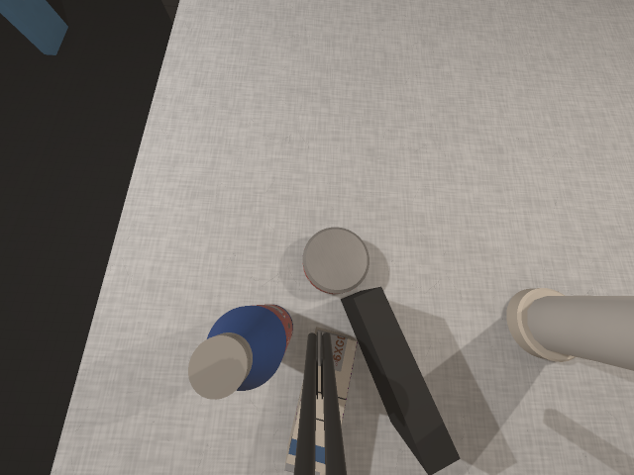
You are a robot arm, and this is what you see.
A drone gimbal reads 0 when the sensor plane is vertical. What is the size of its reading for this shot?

75 degrees

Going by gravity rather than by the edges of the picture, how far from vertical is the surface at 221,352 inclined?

90 degrees

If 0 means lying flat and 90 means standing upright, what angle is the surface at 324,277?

0 degrees

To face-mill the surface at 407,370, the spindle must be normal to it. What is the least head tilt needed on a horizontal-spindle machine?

90 degrees

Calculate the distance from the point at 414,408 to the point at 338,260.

16 centimetres

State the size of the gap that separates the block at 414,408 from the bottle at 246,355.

7 centimetres

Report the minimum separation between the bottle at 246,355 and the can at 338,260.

5 centimetres

